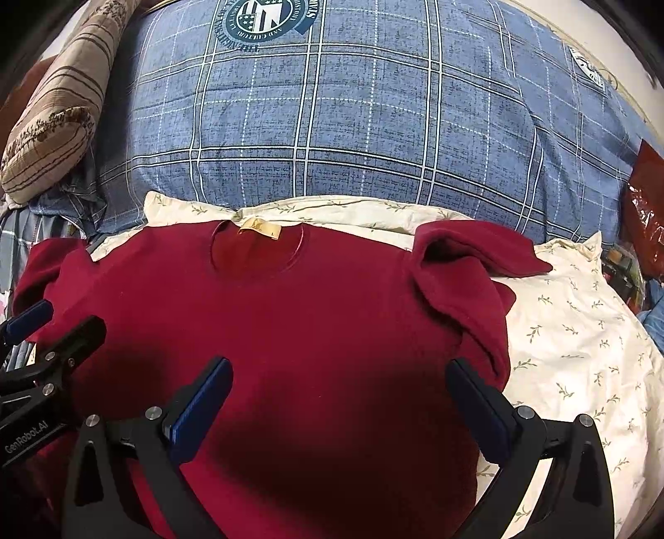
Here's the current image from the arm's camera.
Report the depth value at the spot at (260,110). Use inches. Leave out the unit.
10.3

Please tell me the depth of the spot at (201,346) as seen from the camera. Use inches. Leave out the unit.
6.3

Is the distance from the camera to the spot at (305,334) smaller than the distance from the camera to the spot at (379,438)?
no

